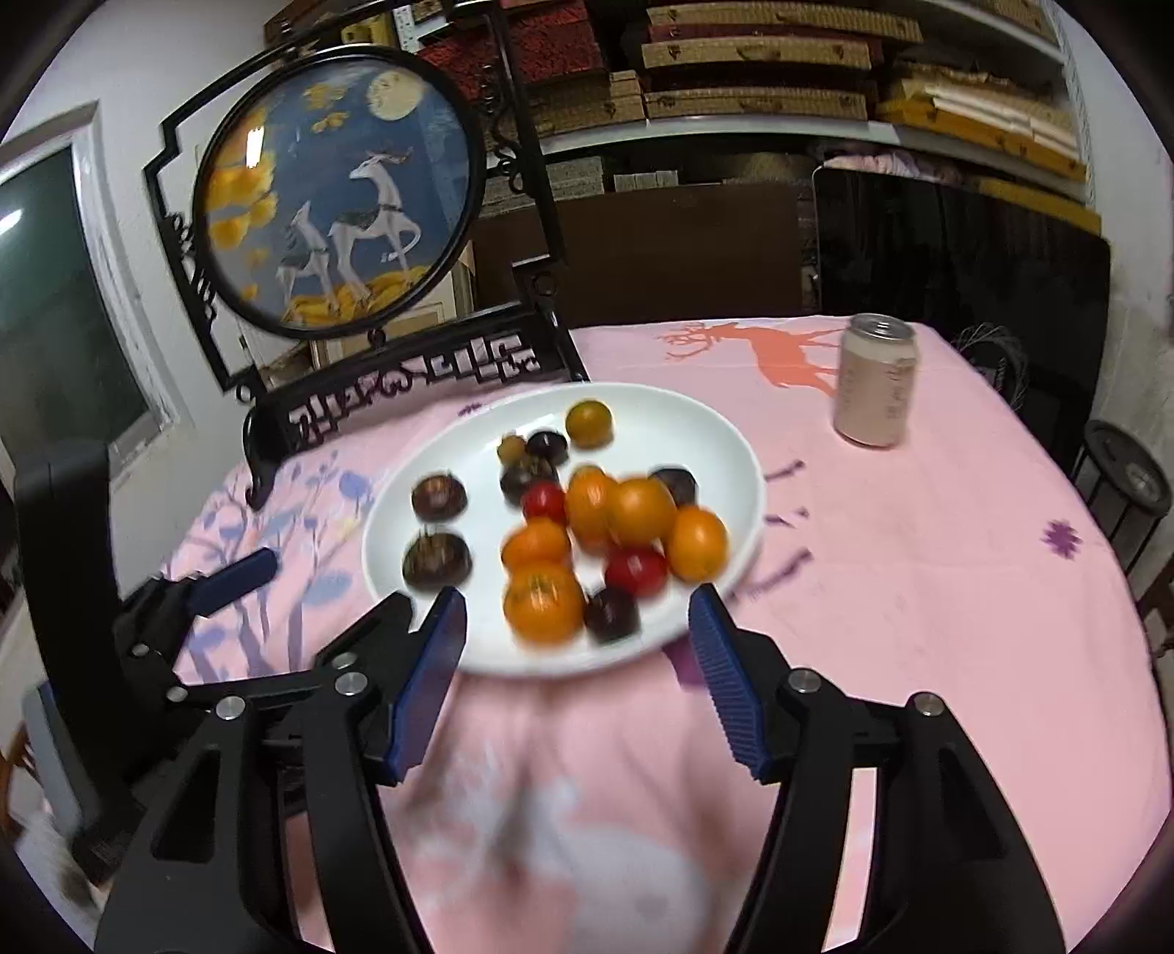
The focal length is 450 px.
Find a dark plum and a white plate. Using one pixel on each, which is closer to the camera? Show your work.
Dark plum: at (611, 613), depth ≈ 20.7 cm
White plate: at (484, 638), depth ≈ 22.9 cm
Compare the depths: 20.7 < 22.9
Answer: dark plum
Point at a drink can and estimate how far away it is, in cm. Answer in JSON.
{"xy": [875, 382], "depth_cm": 26.4}
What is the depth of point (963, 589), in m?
0.184
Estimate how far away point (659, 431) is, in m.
0.338
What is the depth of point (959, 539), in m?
0.210
